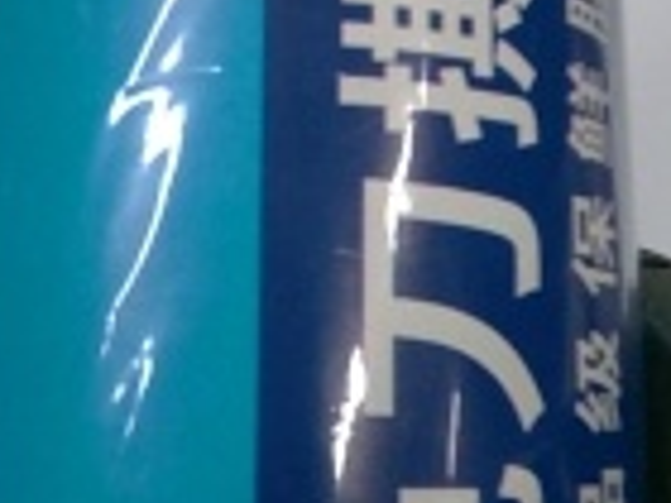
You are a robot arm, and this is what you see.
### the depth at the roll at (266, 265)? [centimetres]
6.4

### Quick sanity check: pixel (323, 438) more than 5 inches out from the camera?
No.

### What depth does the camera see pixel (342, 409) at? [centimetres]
6.4

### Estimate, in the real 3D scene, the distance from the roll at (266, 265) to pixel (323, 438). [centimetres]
1.1

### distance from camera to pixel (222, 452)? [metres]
0.062

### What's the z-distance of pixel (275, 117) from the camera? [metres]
0.065

